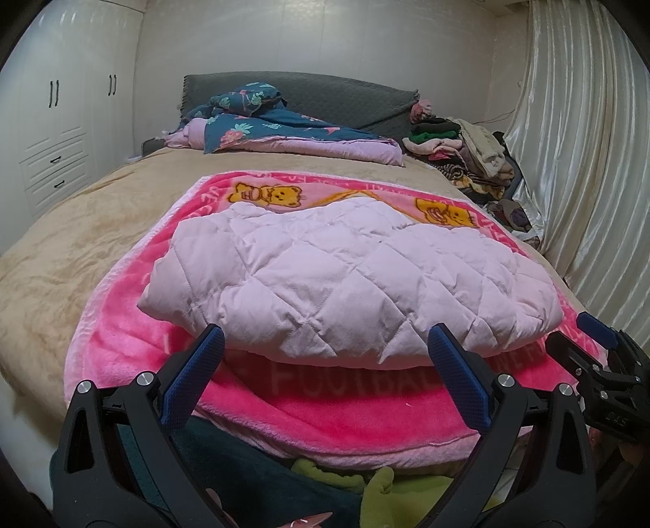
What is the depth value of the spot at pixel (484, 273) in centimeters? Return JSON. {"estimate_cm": 29.6}
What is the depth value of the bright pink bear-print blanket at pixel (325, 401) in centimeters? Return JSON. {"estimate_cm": 23.8}
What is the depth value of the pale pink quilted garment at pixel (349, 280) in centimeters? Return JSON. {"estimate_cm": 23.8}
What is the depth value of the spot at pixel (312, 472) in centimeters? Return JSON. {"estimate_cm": 18.1}
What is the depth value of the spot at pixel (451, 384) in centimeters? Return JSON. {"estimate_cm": 8.5}
